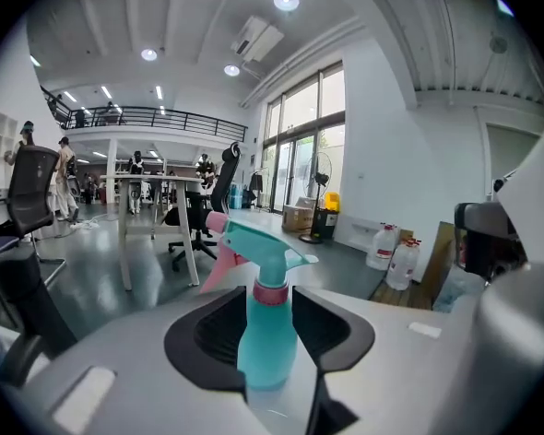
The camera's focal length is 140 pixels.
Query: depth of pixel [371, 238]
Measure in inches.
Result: 75.7 in
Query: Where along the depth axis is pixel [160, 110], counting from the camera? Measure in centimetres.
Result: 351.1 cm
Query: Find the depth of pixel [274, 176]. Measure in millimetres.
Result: 4505 mm
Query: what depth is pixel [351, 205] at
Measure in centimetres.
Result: 228.8 cm
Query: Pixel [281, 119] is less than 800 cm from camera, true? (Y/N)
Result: Y
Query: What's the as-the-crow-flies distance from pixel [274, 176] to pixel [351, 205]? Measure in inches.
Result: 111.2 in
